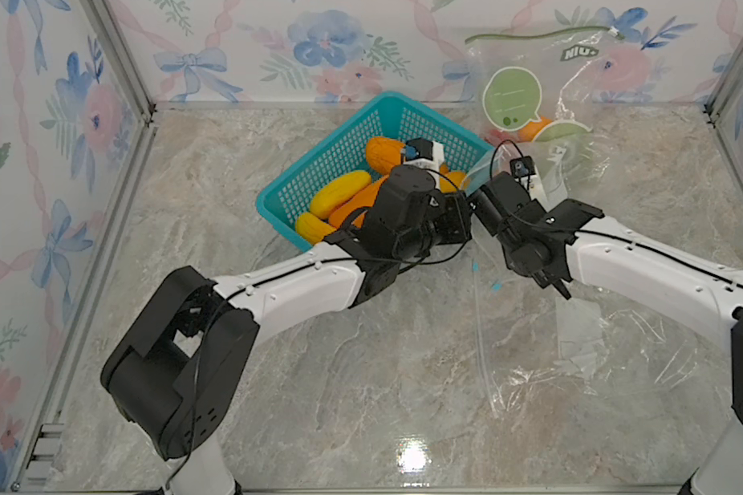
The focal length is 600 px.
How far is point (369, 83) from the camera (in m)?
1.23
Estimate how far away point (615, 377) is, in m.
0.88
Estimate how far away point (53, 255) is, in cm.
95.0
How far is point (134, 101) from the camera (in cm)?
122.3
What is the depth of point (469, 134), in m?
1.06
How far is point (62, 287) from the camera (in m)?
0.98
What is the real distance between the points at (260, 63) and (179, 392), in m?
0.83
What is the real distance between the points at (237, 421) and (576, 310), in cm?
53.7
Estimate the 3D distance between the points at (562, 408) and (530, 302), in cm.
16.7
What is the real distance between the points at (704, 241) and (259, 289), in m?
0.82
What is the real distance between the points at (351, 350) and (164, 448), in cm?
44.7
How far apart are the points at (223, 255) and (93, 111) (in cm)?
36.7
